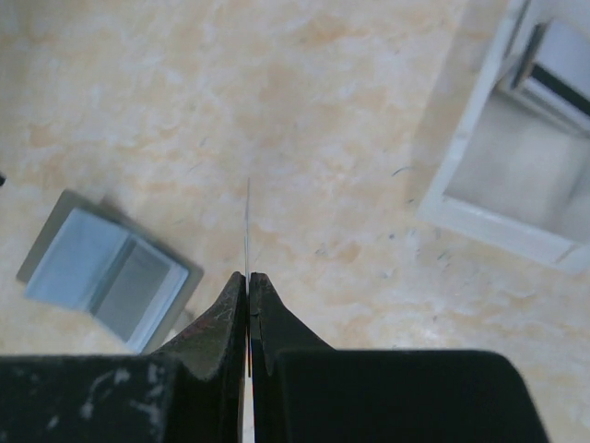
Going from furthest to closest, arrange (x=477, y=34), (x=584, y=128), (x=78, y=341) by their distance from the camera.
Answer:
(x=78, y=341) > (x=477, y=34) > (x=584, y=128)

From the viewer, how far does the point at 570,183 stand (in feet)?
1.118

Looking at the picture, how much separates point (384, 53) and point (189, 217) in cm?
23.6

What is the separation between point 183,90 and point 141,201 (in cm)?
11.9

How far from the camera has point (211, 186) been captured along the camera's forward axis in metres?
0.379

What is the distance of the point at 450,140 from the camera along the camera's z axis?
0.355 meters

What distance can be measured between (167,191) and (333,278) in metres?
0.180

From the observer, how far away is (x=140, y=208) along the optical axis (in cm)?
38.6

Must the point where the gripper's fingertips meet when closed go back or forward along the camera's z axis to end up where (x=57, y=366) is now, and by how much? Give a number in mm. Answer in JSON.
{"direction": "back", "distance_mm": 117}

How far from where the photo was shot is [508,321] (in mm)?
337

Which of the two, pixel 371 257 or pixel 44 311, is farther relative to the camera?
pixel 44 311

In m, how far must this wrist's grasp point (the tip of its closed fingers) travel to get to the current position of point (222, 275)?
0.230

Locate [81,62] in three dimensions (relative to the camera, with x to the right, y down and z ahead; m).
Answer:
(-0.230, -0.172, 0.410)

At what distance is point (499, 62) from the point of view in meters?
0.279

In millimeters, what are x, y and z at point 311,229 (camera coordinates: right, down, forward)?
(14, 7, 363)

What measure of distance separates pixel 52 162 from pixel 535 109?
1.487 ft

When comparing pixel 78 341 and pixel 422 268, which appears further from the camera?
pixel 78 341

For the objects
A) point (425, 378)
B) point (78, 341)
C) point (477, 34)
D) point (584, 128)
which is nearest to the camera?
point (425, 378)

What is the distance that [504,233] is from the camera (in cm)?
30.8

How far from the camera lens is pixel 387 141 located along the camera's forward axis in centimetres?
36.1

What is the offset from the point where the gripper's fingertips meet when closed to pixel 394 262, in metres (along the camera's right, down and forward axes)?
(0.101, 0.014, 0.204)

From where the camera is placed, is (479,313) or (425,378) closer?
(425,378)

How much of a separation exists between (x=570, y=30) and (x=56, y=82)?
18.65 inches

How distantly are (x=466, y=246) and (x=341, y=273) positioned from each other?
10.6 cm

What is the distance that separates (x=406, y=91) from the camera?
0.363 metres

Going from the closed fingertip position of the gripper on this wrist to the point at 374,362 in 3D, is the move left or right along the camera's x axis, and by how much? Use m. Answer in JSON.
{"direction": "right", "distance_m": 0.023}

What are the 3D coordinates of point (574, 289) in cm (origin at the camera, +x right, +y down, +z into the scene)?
(22.2, 5.4, 33.3)
